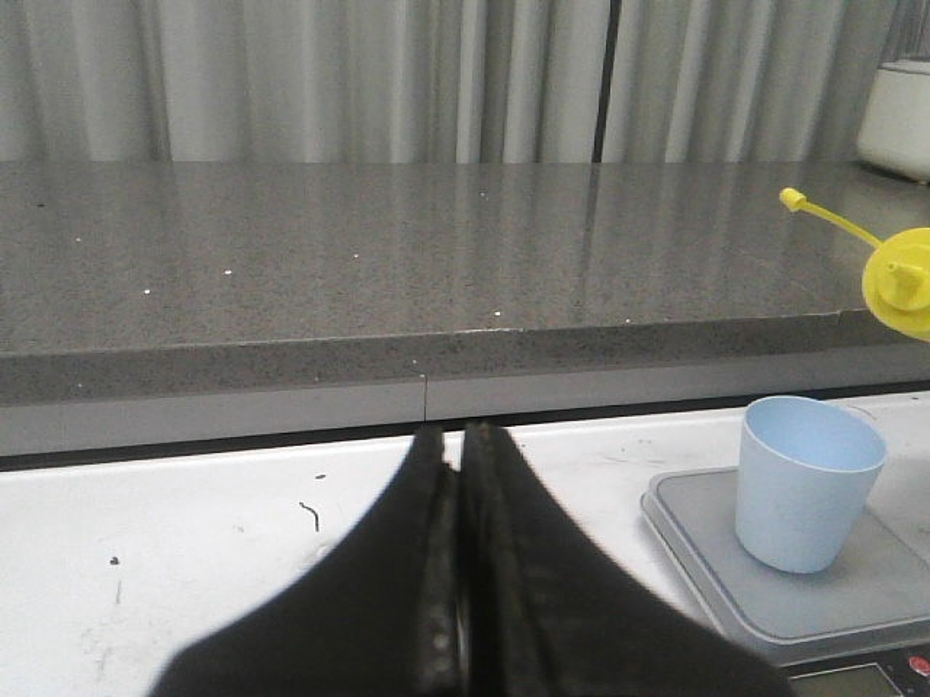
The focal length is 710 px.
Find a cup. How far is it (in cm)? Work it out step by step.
Position in the image: (789, 479)
Opposite edges: (781, 570), (823, 402)
Apparent span = √((823 − 781)² + (570 − 402)²) = 173 px
Actual span ≈ 10.3 cm
Depth = focal length × actual span / apparent span = 710 × 10.3 / 173 = 42.3 cm
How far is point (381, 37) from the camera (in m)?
1.07
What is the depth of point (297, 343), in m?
0.55
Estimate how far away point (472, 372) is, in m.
0.59
